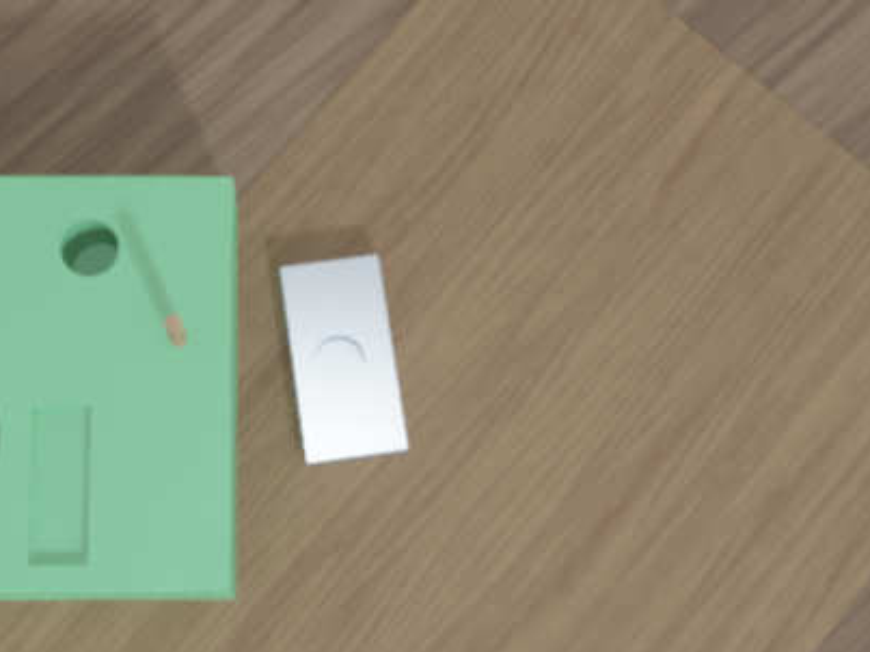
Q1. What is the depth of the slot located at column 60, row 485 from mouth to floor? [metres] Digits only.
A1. 0.003

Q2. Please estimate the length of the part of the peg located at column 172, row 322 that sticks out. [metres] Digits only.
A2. 0.025

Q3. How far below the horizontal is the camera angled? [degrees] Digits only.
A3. 76

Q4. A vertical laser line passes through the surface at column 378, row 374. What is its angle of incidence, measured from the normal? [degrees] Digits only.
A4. 0

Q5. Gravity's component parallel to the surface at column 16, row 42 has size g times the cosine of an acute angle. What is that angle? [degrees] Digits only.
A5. 90

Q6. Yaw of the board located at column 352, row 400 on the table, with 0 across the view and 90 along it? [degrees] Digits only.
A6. 81

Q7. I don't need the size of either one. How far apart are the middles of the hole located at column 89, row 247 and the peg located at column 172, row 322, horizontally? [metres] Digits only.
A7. 0.043

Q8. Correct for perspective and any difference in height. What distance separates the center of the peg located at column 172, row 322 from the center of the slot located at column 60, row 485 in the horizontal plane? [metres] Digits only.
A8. 0.061

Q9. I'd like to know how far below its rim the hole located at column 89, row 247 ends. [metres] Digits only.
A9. 0.030

